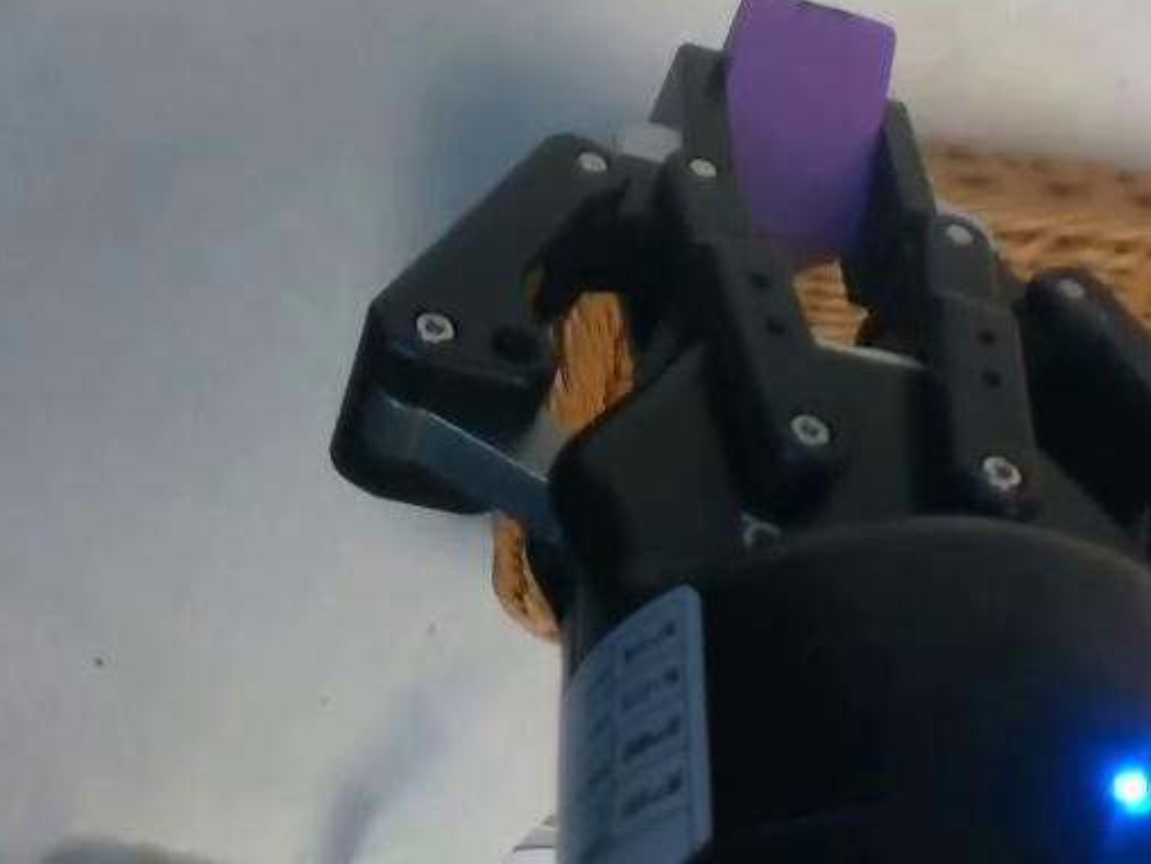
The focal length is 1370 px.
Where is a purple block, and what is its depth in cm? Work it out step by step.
Position in the image: (807, 112)
Endpoints: (726, 110), (874, 141)
Size in pixels = √((874 − 726)² + (141 − 110)²) = 151 px
Real size ≈ 2.4 cm
Distance = focal length × real size ÷ size in pixels = 1370 × 2.4 ÷ 151 = 21.8 cm
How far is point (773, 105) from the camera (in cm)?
21.3
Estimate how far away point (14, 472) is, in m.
0.476
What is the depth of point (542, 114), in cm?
38.8
